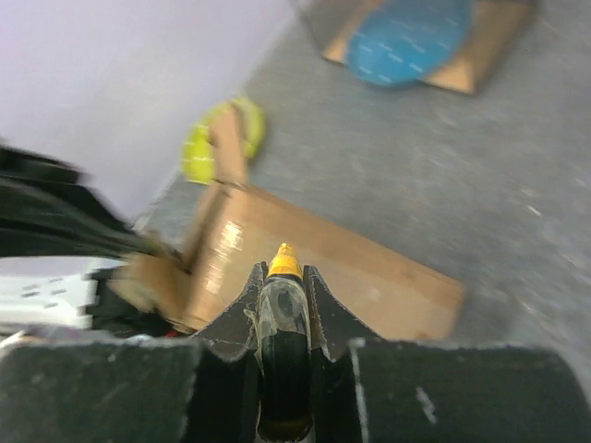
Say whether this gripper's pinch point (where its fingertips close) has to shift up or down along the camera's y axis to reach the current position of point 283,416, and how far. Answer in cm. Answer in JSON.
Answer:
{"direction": "down", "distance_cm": 2.1}

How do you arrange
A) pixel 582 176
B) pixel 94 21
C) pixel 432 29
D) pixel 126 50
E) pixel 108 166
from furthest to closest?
pixel 108 166
pixel 126 50
pixel 94 21
pixel 432 29
pixel 582 176

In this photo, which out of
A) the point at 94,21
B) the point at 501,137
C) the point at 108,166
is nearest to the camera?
the point at 501,137

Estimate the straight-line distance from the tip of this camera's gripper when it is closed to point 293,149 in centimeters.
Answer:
49.3

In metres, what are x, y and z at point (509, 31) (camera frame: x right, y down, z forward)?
(0.295, -0.261, 0.489)

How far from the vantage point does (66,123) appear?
2.115 ft

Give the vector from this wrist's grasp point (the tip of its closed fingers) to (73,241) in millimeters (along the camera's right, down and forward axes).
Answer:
(-147, -8, 93)

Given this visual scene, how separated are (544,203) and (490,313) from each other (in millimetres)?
137

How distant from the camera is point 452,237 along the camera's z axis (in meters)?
0.429

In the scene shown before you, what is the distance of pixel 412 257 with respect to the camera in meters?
0.444

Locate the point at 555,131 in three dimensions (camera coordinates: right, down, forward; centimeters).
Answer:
(30.9, -10.7, 42.1)

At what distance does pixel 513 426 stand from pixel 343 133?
0.575 meters

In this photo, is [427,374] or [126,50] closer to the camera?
[427,374]

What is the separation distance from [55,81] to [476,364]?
757 millimetres

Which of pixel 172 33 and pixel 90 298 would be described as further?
pixel 172 33

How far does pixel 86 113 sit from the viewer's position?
65.8 centimetres

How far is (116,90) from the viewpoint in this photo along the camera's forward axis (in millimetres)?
675

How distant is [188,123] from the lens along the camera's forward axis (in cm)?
79.6

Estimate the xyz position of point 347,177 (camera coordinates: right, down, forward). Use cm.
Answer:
(8.0, -6.7, 53.9)

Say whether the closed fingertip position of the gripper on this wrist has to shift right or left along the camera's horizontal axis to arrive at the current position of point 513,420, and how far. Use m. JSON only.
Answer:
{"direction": "right", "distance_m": 0.020}

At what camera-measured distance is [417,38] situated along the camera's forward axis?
550 millimetres

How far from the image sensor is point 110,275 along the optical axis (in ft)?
1.568

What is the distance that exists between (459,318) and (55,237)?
382mm

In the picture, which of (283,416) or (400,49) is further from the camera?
(400,49)

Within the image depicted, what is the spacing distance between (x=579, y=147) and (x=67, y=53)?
29.80 inches

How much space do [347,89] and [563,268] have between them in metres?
0.412

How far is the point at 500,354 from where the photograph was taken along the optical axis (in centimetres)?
3.3
